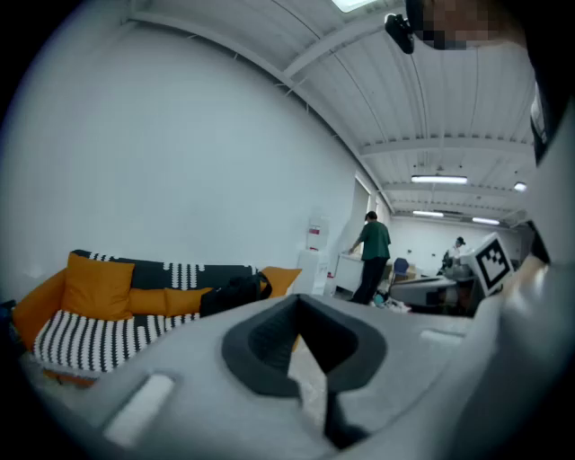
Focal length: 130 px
Operator: which is nearer, pixel x=391, y=267 or pixel x=214, y=211
Tell me briefly.
Robot: Out of pixel x=391, y=267 and pixel x=214, y=211, closest to the camera is pixel x=214, y=211.
Operator: Tell me how far into the scene pixel x=340, y=286 sits, measured from the camera. No need to be exact. Tell me briefly.
Robot: Pixel x=340, y=286 appears at a camera distance of 260 centimeters.
Operator: I need to know if pixel x=331, y=166 is closer than 400 centimeters to the camera.
Robot: Yes.
Operator: Out of pixel x=208, y=209 and pixel x=355, y=198, which is closer in? Tell me briefly.
Robot: Between pixel x=208, y=209 and pixel x=355, y=198, the lens is nearest to pixel x=208, y=209.
Operator: Guess how far pixel x=401, y=152 is from the lens. No need to be exact. Tell me briefly.
Robot: The range from the camera to pixel x=401, y=152 is 204 centimeters.
